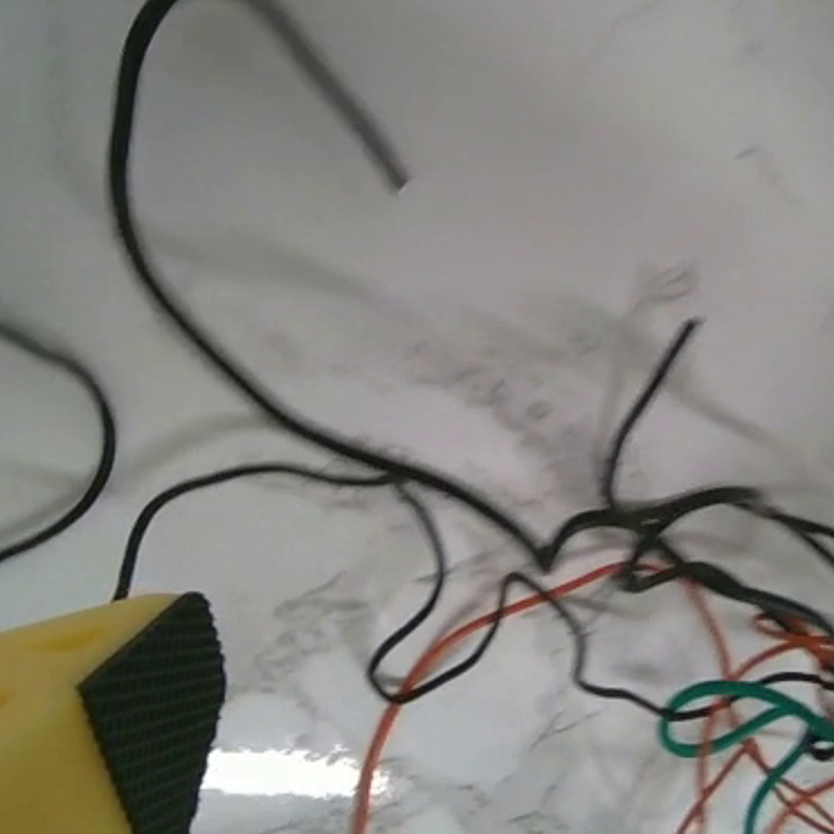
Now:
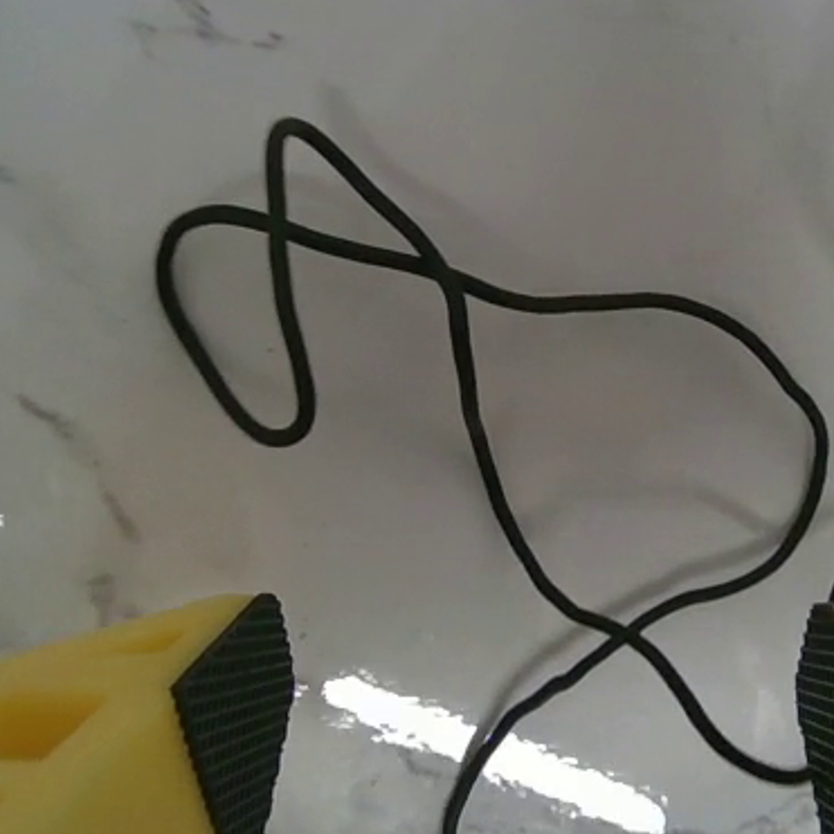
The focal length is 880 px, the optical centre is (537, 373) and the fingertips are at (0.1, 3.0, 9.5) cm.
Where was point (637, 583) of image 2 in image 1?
out of view
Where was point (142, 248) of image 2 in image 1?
out of view
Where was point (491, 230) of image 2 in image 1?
out of view
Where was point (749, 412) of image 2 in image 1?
[22, 385]
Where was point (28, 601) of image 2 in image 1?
out of view
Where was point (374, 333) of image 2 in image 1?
out of view
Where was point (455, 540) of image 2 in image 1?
out of view
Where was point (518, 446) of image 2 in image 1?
out of view
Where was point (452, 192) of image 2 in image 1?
out of view
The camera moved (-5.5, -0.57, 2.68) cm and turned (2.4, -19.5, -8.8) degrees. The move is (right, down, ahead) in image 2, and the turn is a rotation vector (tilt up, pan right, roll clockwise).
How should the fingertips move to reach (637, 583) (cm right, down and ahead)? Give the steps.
Match in image 1: out of view, so can't triangulate
Depth by eye ≈ 11.5 cm
Right of the camera = (x - centre x) · depth / focal length = (637 - 537) · 11.5 / 880 = 1.3 cm
Down from the camera = (y - centre y) · depth / focal length = (583 - 373) · 11.5 / 880 = 2.7 cm
Offset = (right, down, depth) - fingertips = (1.3, 2.7, 11.5) - (0.1, 3.0, 9.5) = (1.2, -0.3, 2.0) cm
Between the fingers? no
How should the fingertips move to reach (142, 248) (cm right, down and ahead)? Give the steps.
Match in image 1: out of view, so can't triangulate
Depth by eye ≈ 9.3 cm
Right of the camera = (x - centre x) · depth / focal length = (142 - 537) · 9.3 / 880 = -4.2 cm
Down from the camera = (y - centre y) · depth / focal length = (248 - 373) · 9.3 / 880 = -1.3 cm
Offset = (right, down, depth) - fingertips = (-4.2, -1.3, 9.3) - (0.1, 3.0, 9.5) = (-4.3, -4.3, -0.2) cm
Between the fingers? no
